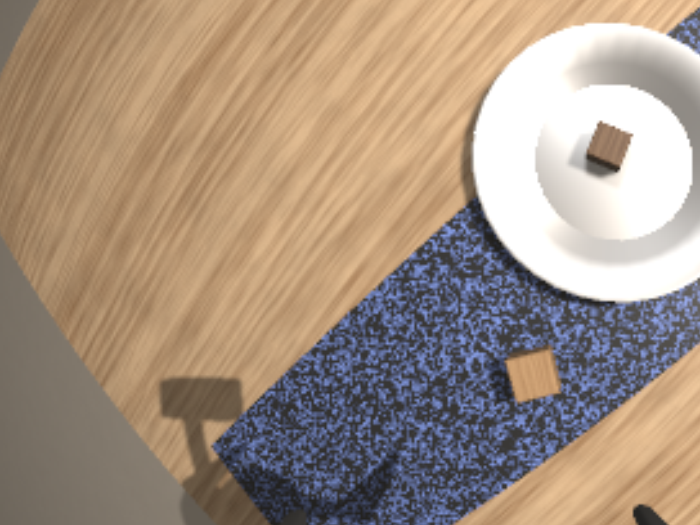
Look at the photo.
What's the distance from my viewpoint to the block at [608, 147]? 36.7 cm
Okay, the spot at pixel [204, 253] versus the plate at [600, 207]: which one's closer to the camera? The plate at [600, 207]
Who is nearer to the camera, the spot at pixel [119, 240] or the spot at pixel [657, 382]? The spot at pixel [657, 382]
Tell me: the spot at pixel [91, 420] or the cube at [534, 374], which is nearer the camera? The cube at [534, 374]
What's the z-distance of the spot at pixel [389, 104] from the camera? 47.0 cm
